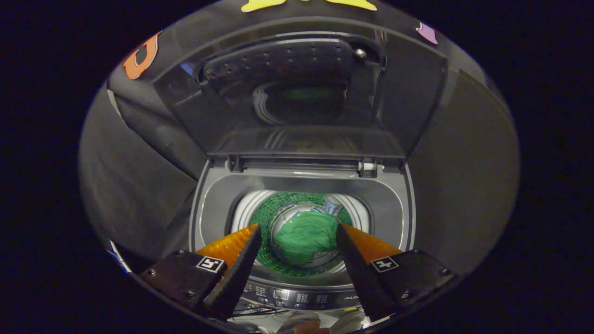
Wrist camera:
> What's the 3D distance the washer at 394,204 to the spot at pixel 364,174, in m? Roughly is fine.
0.07m
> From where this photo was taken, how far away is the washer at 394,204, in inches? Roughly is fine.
7in
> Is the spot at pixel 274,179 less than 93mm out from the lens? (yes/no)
No
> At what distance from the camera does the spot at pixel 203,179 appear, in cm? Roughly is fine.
22cm
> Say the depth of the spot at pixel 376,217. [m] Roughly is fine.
0.20m
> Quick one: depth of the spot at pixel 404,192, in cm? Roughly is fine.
18cm
